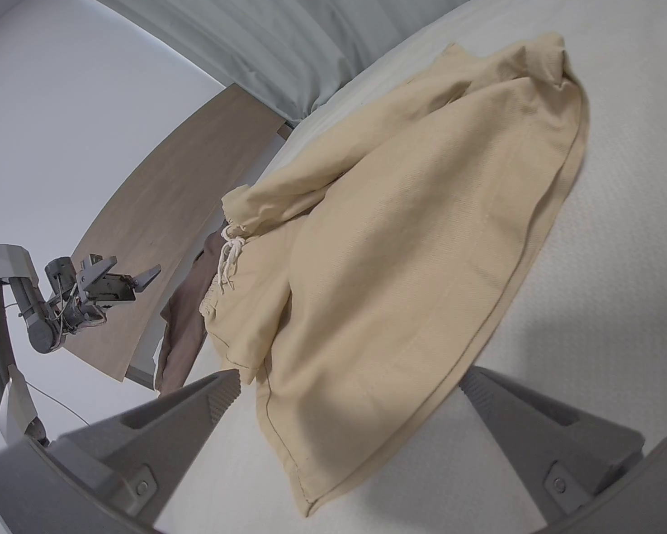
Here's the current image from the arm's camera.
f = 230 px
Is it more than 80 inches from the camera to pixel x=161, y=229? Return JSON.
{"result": false}

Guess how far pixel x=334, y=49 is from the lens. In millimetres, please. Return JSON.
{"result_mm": 807}

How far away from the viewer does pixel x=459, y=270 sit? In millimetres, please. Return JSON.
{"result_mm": 88}

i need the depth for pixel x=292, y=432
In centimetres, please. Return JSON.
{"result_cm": 11.0}

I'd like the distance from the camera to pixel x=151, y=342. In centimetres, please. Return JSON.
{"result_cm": 73.1}

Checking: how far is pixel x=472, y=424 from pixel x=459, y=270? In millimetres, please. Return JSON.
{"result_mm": 58}

